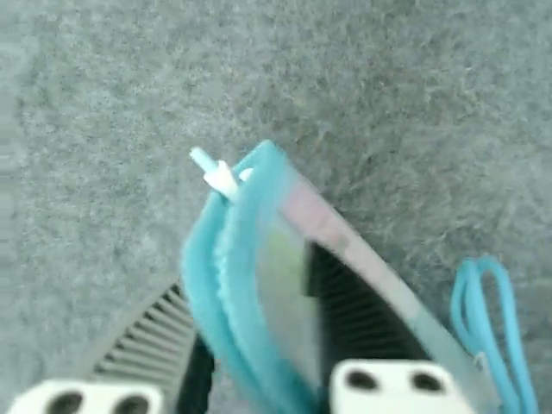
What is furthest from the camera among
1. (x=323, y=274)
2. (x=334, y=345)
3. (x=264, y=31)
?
(x=264, y=31)

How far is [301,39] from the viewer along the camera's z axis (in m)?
0.203

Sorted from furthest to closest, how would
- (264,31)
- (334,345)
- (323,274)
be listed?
(264,31) > (323,274) > (334,345)

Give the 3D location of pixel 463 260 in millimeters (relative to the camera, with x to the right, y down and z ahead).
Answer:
(104, 26, 213)

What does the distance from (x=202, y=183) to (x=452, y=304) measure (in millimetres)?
151

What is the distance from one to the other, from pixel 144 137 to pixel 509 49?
19.6 centimetres

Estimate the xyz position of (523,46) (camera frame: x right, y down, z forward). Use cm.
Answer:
(13.0, -8.6, 20.3)

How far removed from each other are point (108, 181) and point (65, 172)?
2.2 centimetres

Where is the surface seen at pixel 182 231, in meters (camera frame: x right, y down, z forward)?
(-0.048, 0.010, 0.208)

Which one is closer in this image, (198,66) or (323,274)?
(323,274)

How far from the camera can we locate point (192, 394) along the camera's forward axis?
0.279 ft

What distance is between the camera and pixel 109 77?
0.201 metres

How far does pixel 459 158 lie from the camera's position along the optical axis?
0.686ft

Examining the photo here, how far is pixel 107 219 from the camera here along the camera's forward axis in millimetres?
206

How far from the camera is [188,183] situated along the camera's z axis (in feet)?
0.675

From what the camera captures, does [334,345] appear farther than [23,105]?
No

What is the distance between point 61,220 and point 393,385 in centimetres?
19.1

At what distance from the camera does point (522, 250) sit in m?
0.211

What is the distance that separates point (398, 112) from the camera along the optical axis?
0.680ft

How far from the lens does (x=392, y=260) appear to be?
8.35 inches

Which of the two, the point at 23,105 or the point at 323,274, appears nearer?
the point at 323,274

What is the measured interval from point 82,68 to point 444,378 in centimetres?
20.9

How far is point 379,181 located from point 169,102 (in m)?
0.118
